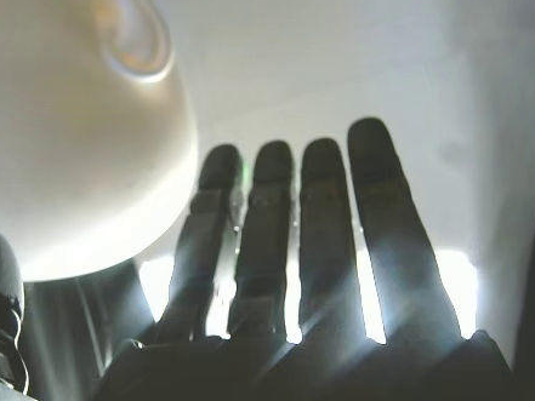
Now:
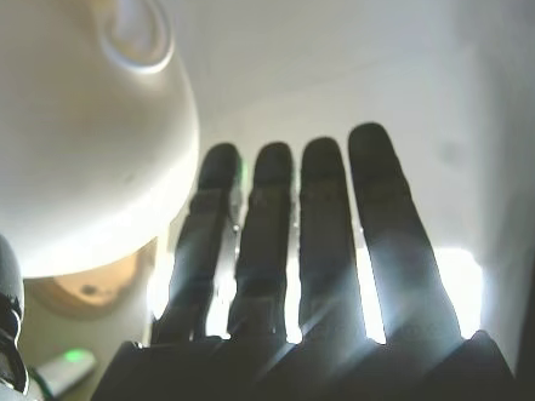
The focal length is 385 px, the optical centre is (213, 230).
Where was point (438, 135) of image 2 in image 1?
[434, 137]
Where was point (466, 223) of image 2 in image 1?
[462, 224]
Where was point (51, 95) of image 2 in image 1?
[55, 104]
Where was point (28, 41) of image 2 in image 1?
[33, 53]
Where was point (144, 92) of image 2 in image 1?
[145, 100]
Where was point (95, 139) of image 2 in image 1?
[97, 147]
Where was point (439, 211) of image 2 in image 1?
[436, 213]
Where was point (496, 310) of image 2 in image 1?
[492, 310]
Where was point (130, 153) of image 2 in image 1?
[131, 159]
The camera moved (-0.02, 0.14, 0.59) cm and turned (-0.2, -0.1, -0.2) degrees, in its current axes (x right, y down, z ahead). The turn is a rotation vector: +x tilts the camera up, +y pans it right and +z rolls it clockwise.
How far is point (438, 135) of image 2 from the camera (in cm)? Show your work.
In image 1: (434, 137)
Lens distortion: small
With the camera's turn undone = (434, 137) rotated by (0.2, 0.1, 0.2) degrees = (435, 136)
Parallax in x = 435 - 438 = -3 px, too small to triangulate
Estimated depth ≈ 42.4 cm
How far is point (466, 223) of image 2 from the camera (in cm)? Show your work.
In image 1: (462, 224)
Lens distortion: too large to triangulate
Estimated depth ≈ 46.3 cm
